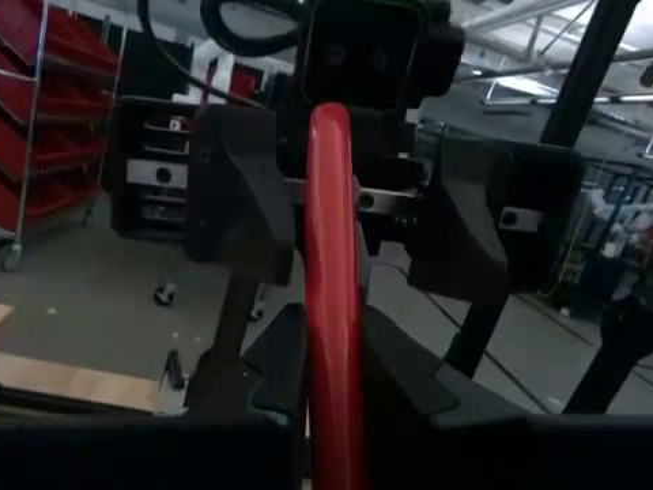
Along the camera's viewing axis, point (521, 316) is 184.8 inches out.
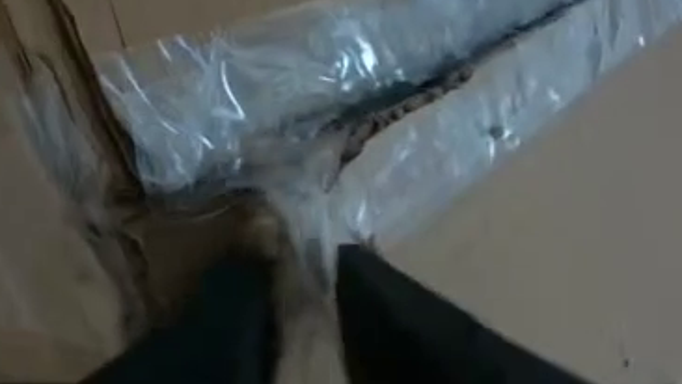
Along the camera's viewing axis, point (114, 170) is 3.7 inches out.
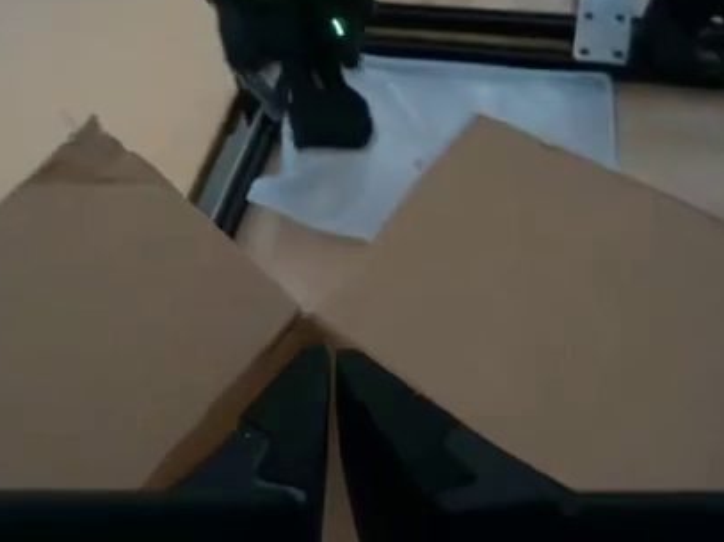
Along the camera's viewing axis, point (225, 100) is 26.1 inches out.
